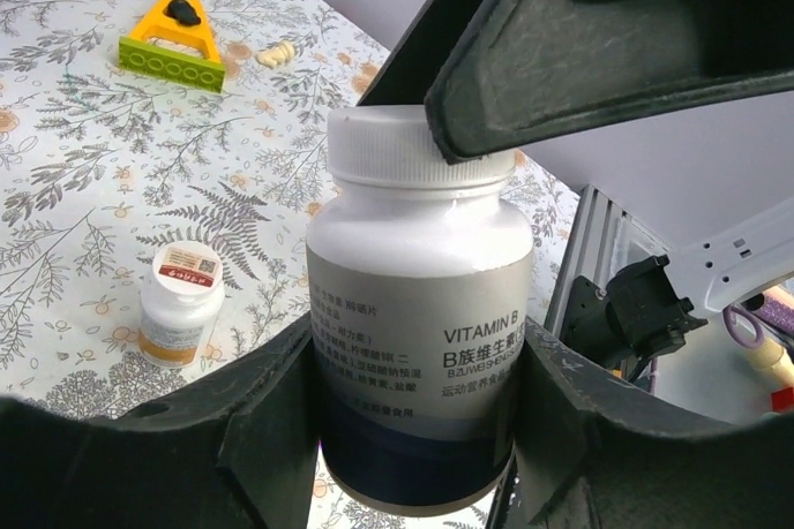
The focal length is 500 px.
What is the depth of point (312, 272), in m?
0.105
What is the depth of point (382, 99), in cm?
11.7
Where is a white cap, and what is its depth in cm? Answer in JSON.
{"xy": [383, 153], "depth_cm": 9.2}
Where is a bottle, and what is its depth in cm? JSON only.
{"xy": [420, 243], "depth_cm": 9.2}
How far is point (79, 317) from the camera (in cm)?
35.3
